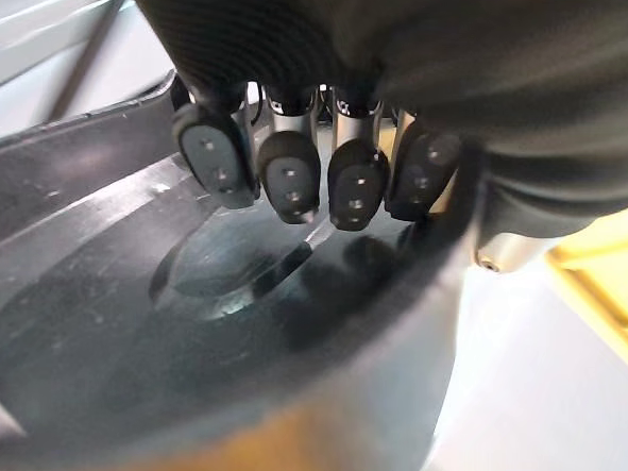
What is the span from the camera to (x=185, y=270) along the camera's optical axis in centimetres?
13.3

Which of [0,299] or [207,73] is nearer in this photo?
[207,73]

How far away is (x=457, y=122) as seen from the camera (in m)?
0.061

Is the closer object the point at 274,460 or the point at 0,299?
the point at 274,460

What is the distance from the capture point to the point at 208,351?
79 millimetres

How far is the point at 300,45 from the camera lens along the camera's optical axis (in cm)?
6.4

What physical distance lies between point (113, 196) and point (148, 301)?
80 millimetres

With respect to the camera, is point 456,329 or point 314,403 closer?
point 314,403

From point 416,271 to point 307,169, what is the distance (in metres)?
0.047

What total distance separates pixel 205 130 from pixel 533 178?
80mm

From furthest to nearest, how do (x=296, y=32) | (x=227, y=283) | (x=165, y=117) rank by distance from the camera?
(x=165, y=117), (x=227, y=283), (x=296, y=32)

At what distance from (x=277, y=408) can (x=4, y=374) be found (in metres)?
0.082

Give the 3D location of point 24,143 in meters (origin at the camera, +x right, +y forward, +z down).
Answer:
(-0.127, 0.148, -0.041)

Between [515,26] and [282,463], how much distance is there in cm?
8.6

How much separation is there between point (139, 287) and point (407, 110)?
0.384 feet

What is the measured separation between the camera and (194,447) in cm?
5.9

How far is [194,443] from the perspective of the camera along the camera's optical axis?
59 millimetres

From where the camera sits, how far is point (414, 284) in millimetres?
82

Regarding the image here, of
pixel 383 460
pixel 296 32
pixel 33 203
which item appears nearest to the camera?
pixel 296 32

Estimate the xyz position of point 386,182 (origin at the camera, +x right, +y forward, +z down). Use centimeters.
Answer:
(2.3, 10.2, -1.7)

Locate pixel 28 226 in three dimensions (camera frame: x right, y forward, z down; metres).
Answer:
(-0.130, 0.153, -0.004)

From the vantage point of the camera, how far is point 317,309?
0.278ft

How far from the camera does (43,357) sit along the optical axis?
98 mm
